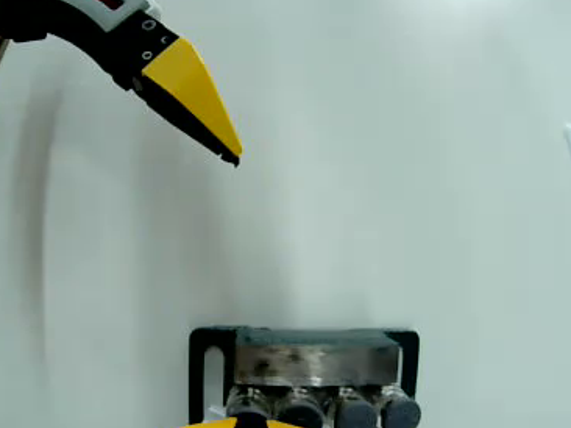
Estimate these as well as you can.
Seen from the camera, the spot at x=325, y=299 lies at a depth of 7.5 inches.
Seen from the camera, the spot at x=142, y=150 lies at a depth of 8.1 inches.
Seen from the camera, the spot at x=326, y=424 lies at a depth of 5.0 inches.
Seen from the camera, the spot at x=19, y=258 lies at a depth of 7.1 inches.
